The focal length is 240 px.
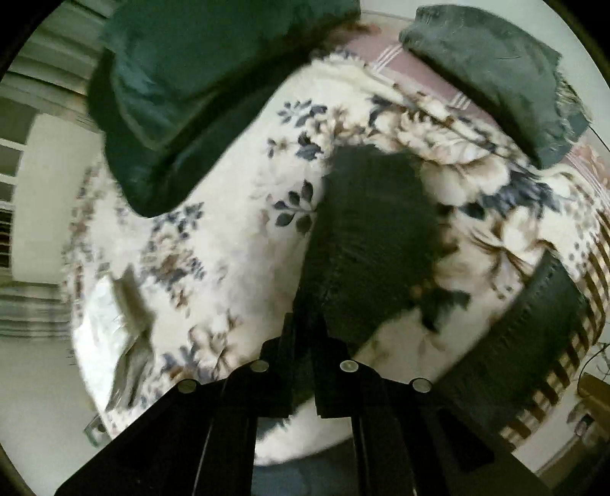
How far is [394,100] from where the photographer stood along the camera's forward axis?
0.130 meters

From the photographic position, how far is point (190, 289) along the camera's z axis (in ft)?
0.570

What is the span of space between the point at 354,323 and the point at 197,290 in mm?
121

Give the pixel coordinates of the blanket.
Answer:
[236,244]

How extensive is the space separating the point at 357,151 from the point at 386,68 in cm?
8.7

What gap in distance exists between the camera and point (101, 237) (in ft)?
0.881

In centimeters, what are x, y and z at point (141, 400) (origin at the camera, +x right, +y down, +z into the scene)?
(-21.5, 18.8, 21.4)

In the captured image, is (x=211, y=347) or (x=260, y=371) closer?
(x=260, y=371)

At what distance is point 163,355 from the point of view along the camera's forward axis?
189mm

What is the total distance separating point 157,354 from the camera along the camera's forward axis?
0.193 meters

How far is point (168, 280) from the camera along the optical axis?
7.20 inches

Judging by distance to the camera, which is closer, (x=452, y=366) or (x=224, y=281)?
(x=452, y=366)

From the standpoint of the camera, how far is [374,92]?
13.5 centimetres

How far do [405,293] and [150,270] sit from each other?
0.722ft

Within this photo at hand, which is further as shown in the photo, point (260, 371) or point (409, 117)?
point (409, 117)

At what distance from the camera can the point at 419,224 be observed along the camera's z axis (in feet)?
0.414

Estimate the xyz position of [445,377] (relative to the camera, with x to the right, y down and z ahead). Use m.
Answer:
(0.083, 0.069, 0.105)

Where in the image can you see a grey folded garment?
[496,76]

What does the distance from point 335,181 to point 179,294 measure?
153mm
